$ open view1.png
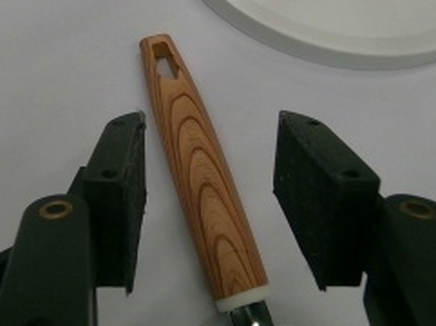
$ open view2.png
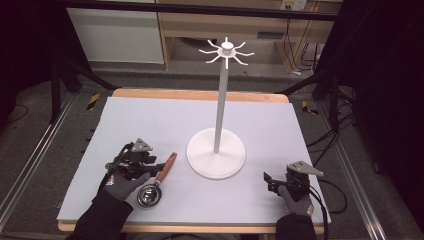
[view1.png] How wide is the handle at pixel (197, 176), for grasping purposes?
21 millimeters.
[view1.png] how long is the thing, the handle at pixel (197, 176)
118 millimeters.
